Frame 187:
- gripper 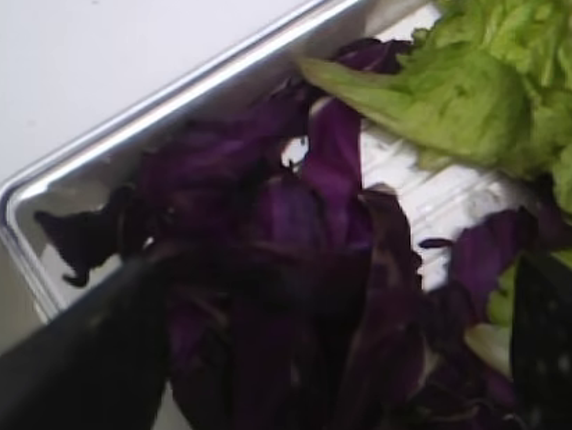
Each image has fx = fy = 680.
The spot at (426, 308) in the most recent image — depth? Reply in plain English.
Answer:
Roughly 19cm from the viewpoint.
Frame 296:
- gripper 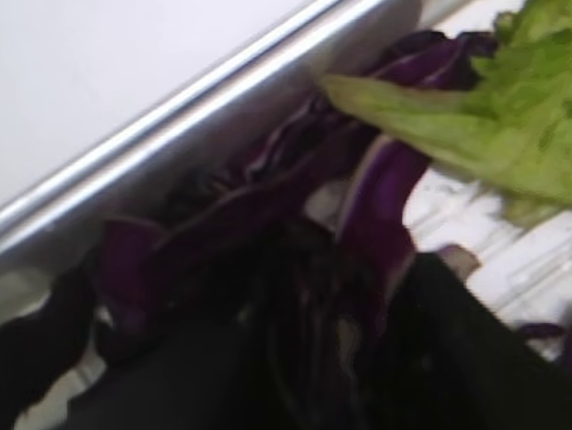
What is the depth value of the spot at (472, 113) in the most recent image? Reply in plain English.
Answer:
Depth: 12cm.
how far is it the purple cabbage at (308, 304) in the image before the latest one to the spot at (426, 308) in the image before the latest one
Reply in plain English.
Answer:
Just about 4cm.
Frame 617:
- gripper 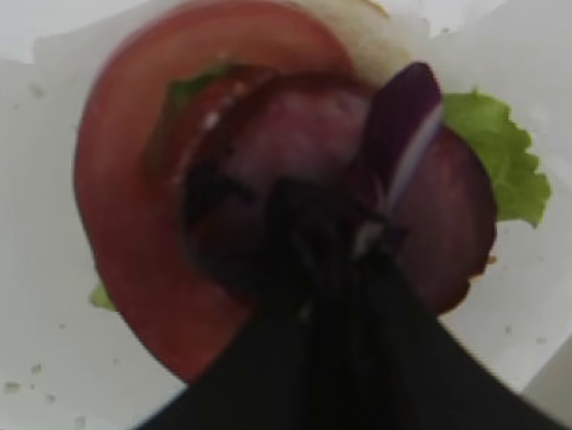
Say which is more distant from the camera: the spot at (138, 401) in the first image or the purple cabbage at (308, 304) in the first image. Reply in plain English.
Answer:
The purple cabbage at (308, 304) in the first image, by depth.
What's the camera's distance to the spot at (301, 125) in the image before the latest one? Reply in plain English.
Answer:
Roughly 12cm from the viewpoint.
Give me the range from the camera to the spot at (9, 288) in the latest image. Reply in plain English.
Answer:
About 18cm from the camera.
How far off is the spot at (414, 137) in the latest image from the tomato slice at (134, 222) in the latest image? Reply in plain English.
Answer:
Approximately 6cm.
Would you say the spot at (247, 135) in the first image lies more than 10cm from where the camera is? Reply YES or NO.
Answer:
YES
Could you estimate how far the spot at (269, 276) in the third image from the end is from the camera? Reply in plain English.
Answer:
I'd estimate 16cm.
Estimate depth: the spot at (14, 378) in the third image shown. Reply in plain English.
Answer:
Its depth is about 19cm.
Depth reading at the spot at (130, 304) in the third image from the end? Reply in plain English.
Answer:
Its depth is about 11cm.
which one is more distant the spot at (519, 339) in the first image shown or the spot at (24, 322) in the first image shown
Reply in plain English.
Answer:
The spot at (24, 322) in the first image shown lies farther out.
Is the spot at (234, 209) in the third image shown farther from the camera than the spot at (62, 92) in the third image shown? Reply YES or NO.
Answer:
NO
